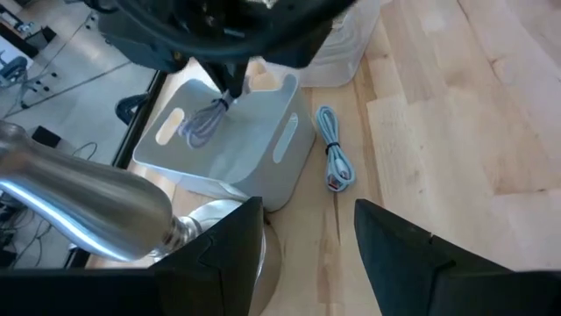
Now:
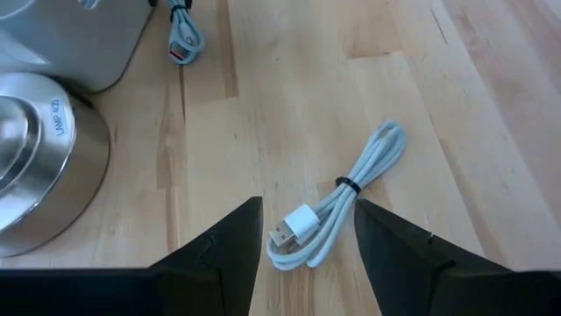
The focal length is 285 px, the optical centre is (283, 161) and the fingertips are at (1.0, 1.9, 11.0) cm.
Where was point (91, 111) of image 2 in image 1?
[269, 227]
